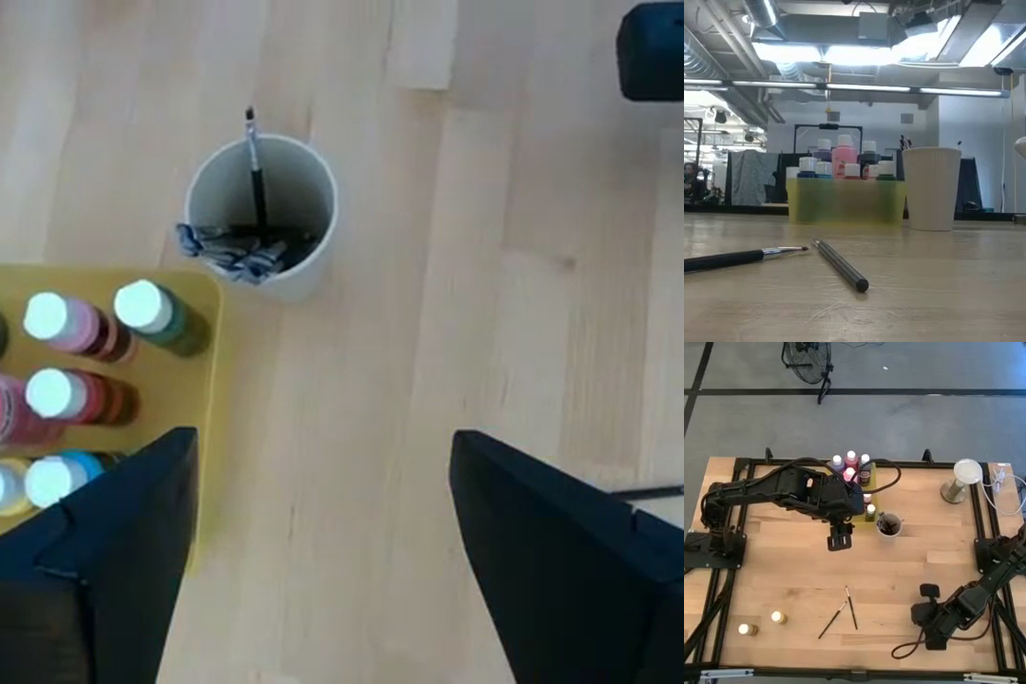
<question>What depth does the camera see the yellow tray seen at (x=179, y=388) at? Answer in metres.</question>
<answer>0.432</answer>
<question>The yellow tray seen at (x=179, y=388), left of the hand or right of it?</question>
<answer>left</answer>
